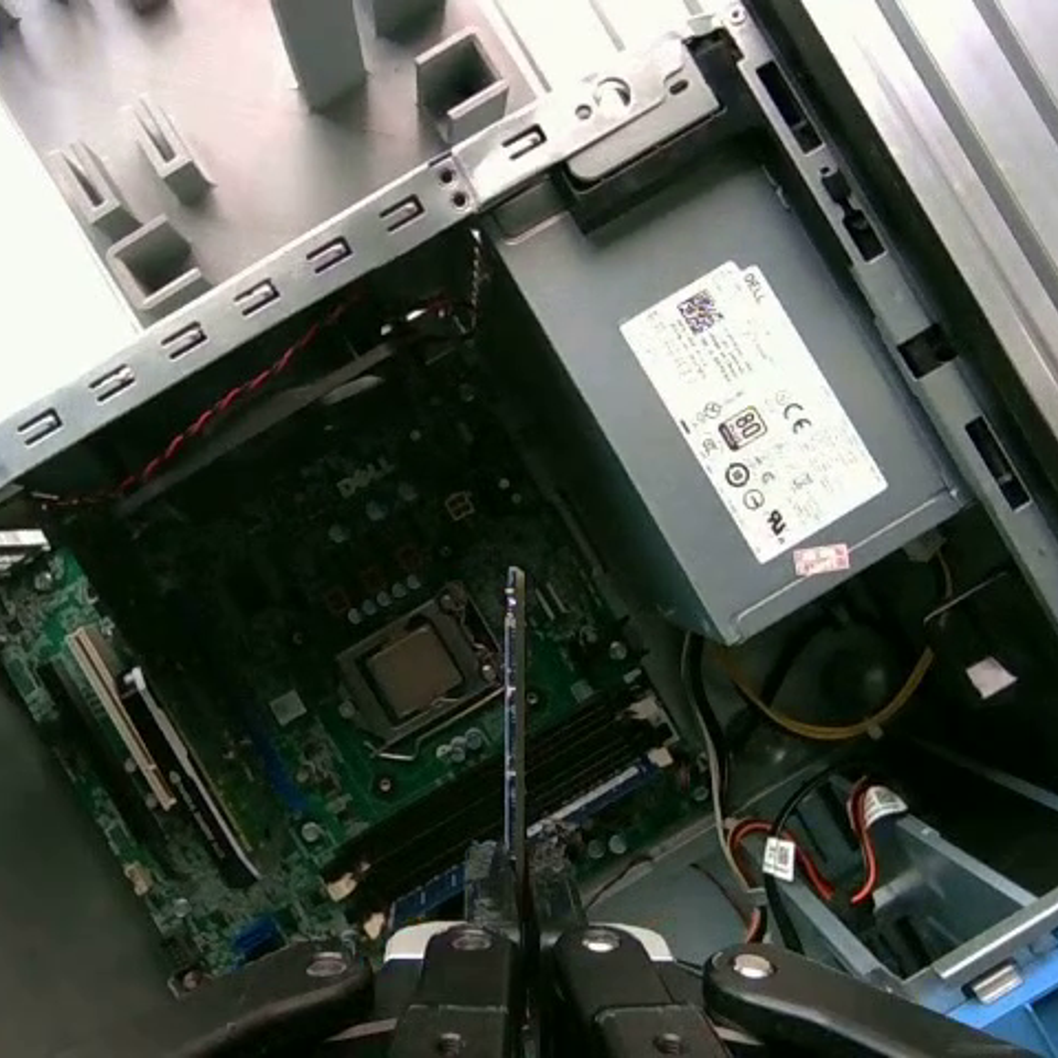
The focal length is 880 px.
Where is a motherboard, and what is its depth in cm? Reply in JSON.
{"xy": [272, 721], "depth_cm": 38.4}
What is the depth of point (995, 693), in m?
0.25
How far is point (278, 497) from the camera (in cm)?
38.4
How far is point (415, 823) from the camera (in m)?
0.38
